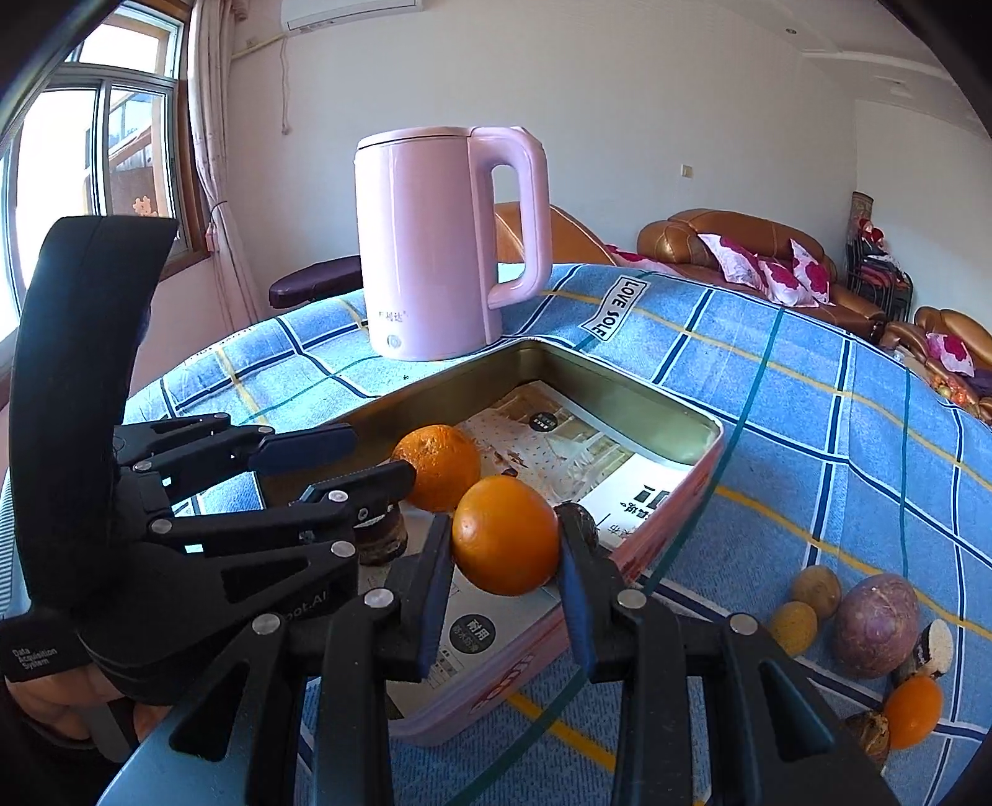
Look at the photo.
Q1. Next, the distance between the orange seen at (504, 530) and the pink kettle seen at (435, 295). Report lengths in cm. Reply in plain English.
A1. Around 26.4 cm, point to point.

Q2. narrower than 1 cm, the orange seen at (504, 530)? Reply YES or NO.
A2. NO

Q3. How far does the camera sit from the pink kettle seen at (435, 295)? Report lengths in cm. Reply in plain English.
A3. Maybe 31.6 cm.

